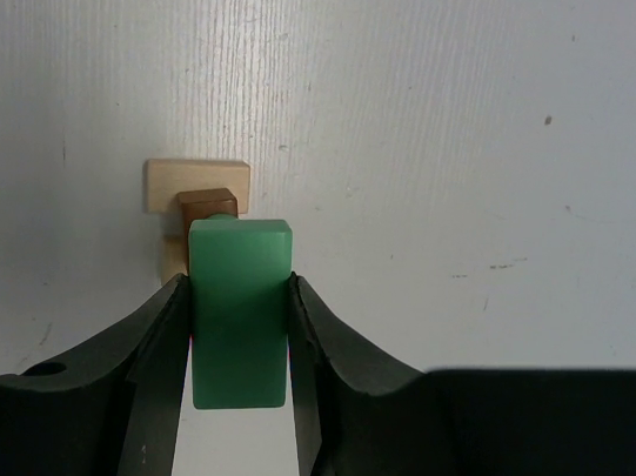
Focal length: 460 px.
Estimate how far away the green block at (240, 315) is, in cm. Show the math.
True size: about 5.9 cm
Edges: (240, 220), (240, 408)
Size in the image = 408 - 220 = 188 px
Depth = focal length * true size / size in the image = 460 * 5.9 / 188 = 14.4 cm
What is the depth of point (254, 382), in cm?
14.4
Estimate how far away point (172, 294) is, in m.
0.122
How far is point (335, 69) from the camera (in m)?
0.281
